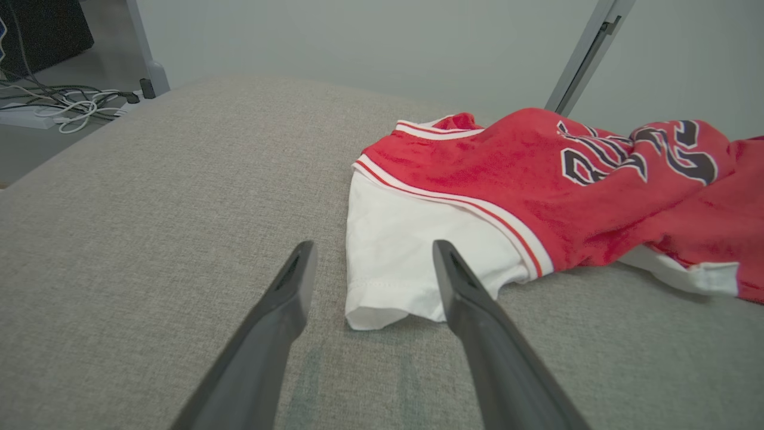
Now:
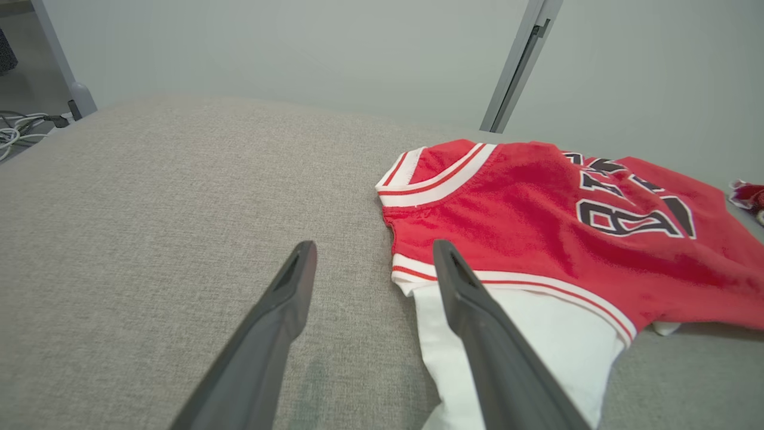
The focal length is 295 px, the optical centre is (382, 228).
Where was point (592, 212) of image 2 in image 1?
moved
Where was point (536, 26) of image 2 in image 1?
[605, 23]
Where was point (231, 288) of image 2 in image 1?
[328, 239]
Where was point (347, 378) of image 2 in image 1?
[435, 326]
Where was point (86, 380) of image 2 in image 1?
[209, 302]
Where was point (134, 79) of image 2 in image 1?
[206, 60]
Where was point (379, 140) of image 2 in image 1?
hidden
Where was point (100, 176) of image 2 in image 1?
[202, 137]
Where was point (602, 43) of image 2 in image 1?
[675, 43]
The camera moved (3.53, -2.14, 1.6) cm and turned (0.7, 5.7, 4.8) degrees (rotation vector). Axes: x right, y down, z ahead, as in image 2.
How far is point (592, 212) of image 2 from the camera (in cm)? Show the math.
Match in image 1: it moved, so can't triangulate
Estimated depth ≈ 20.1 cm
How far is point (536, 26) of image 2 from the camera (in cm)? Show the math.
Match in image 1: (605, 23)
Lens distortion: too large to triangulate
Estimated depth ≈ 59.2 cm
